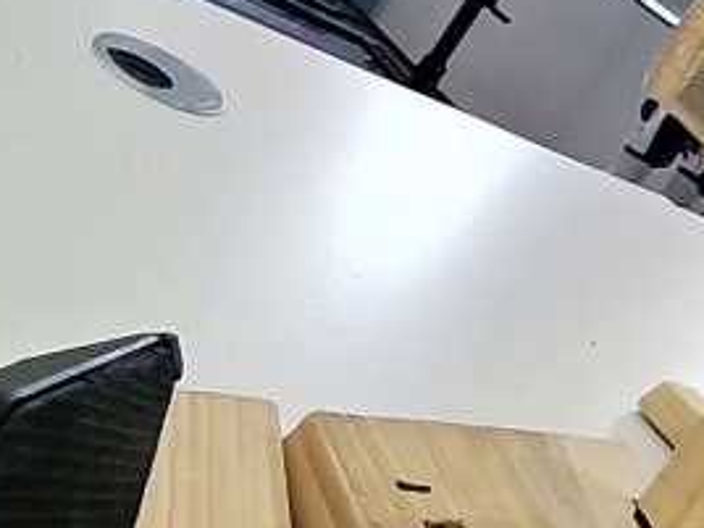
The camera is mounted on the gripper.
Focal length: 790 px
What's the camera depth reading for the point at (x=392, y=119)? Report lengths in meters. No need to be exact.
approx. 0.54 m
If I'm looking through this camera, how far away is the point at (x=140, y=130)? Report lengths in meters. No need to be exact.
approx. 0.33 m
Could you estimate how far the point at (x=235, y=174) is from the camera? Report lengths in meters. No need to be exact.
approx. 0.35 m
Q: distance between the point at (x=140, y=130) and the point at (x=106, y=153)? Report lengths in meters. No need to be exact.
approx. 0.03 m
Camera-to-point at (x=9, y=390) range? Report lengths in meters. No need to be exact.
approx. 0.07 m
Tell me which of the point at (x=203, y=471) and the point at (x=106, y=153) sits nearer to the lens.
the point at (x=203, y=471)
